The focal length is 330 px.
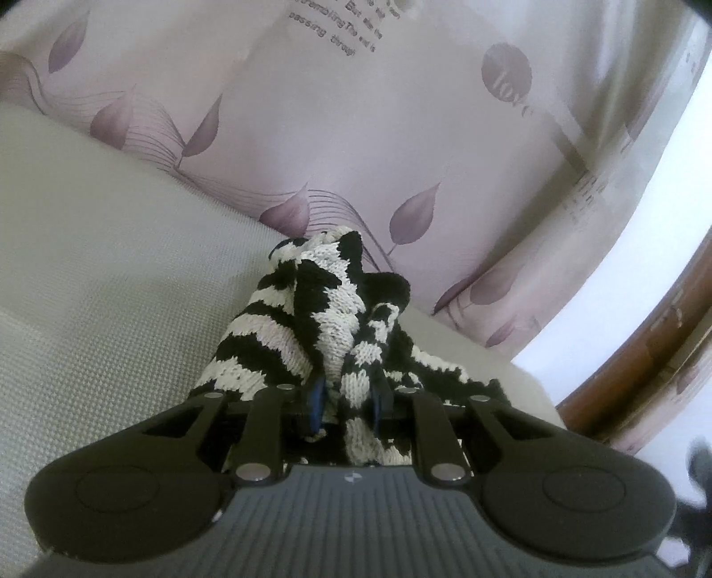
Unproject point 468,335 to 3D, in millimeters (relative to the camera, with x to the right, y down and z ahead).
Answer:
(197, 70, 523)

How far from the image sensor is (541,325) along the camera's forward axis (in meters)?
0.560

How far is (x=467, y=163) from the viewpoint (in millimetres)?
354

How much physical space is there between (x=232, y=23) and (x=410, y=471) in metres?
0.344

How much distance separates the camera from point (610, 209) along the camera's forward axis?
0.402 m

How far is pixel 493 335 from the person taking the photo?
1.796 feet

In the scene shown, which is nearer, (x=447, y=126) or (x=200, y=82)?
(x=200, y=82)

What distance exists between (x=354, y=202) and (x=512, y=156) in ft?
0.681

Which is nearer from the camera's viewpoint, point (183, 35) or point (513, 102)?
point (183, 35)

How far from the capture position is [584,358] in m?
0.679

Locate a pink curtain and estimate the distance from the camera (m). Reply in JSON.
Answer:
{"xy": [356, 133], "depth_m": 0.312}

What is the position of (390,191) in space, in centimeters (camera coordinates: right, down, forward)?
(4.7, -11.7, 36.9)

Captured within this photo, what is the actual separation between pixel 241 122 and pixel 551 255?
1.471 feet

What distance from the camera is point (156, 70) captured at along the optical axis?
0.234 metres

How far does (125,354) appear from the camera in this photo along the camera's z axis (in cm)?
15.5

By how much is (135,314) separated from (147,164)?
8.32 inches

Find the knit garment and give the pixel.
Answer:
(329,320)

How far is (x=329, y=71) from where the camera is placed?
25.3 centimetres

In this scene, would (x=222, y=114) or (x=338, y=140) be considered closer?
(x=222, y=114)
